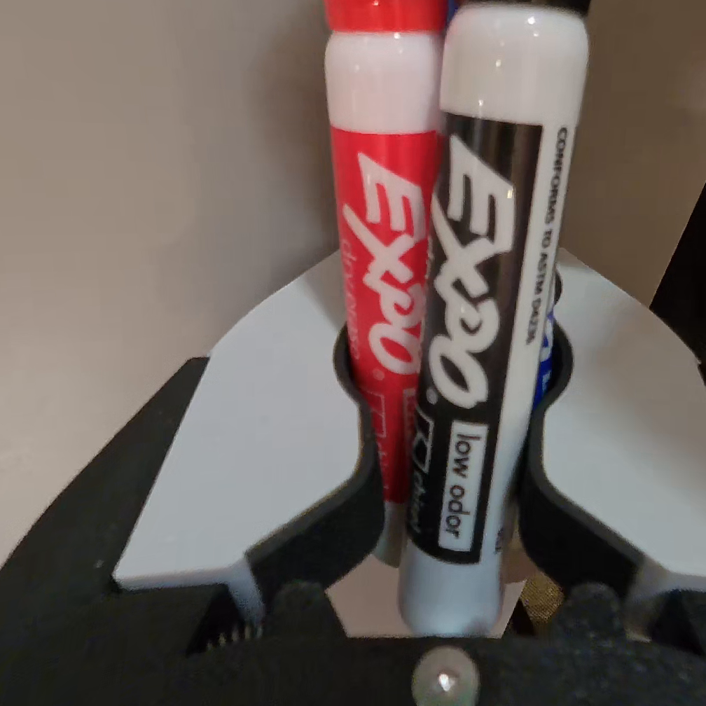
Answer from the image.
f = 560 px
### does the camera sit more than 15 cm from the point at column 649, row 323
no

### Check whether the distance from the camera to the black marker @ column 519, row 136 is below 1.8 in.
no

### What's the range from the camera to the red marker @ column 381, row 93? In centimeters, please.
Looking through the camera, the red marker @ column 381, row 93 is about 6.8 cm away.

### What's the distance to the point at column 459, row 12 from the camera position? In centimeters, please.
The point at column 459, row 12 is at a depth of 5.8 cm.

